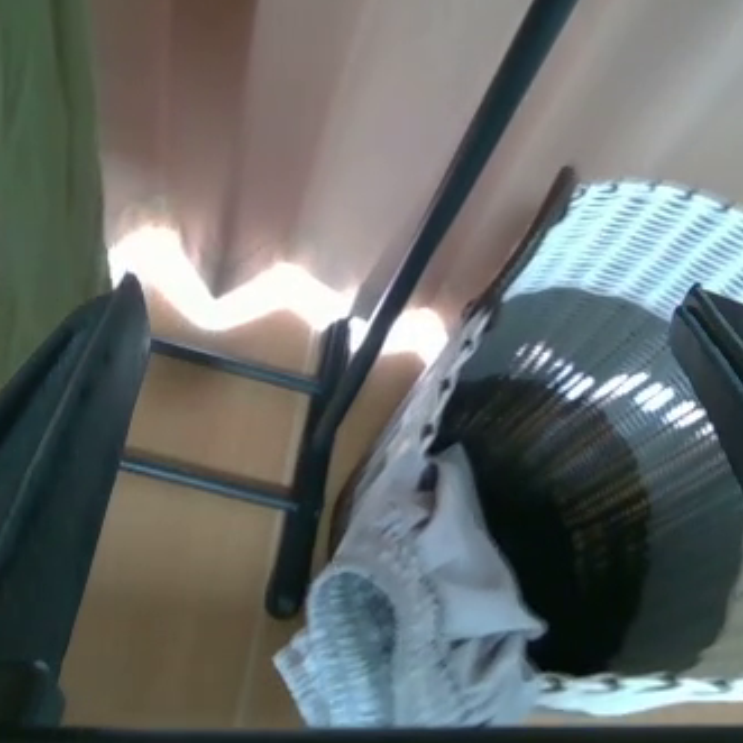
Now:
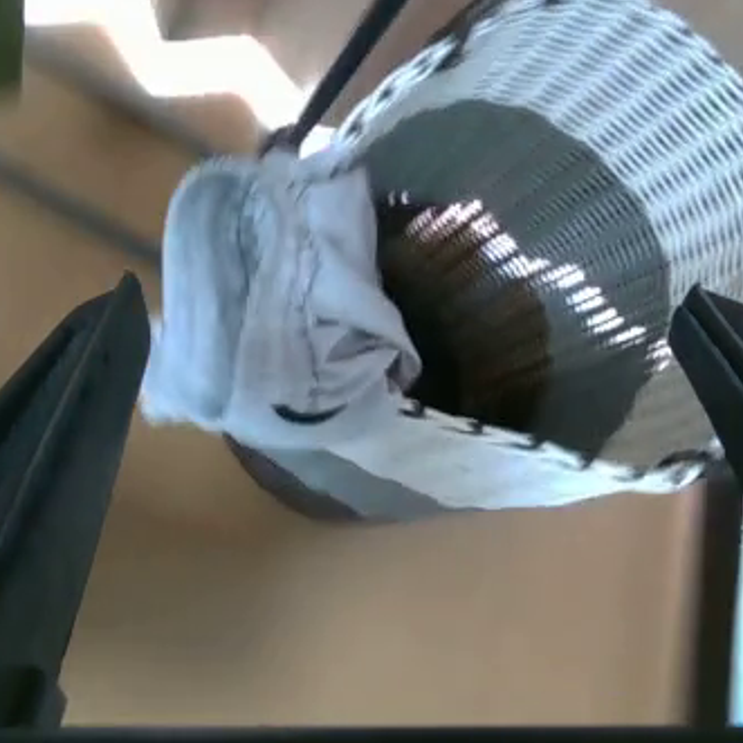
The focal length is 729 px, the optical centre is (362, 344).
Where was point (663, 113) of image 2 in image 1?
[684, 259]
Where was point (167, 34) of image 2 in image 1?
[214, 290]
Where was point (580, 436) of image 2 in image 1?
[701, 577]
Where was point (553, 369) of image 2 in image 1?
[651, 499]
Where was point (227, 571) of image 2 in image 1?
out of view
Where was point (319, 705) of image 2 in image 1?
out of view
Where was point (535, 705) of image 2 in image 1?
out of view
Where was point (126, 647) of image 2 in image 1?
out of view
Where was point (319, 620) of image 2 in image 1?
out of view
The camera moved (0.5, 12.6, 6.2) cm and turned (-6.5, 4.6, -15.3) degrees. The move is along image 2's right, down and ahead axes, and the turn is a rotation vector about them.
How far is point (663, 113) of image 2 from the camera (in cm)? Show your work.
In image 1: (684, 259)
Lens distortion: small
Corrected for the turn = (684, 259) rotated by (6.5, -4.6, 15.3) degrees = (642, 258)
Parallax in y = 258 - 113 = 145 px
Pixels from centre = 258 - 344 = -86 px
Depth = (focal length × move down - pixels from centre × move ahead) / parallax = (729 × 12.6 - (-86) × 6.2) / 145 = (9185.4 - (-533.2)) / 145 = 9718.6 / 145 = 67.0 cm
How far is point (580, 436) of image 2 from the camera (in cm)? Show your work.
In image 1: (701, 577)
Lens distortion: small
Corrected for the turn = (701, 577) rotated by (6.5, -4.6, 15.3) degrees = (565, 552)
Parallax in y = 552 - 436 = 116 px
Pixels from centre = 552 - 344 = 208 px
Depth = (focal length × move down - pixels from centre × move ahead) / parallax = (729 × 12.6 - 208 × 6.2) / 116 = (9185.4 - 1289.6) / 116 = 7895.8 / 116 = 68.1 cm
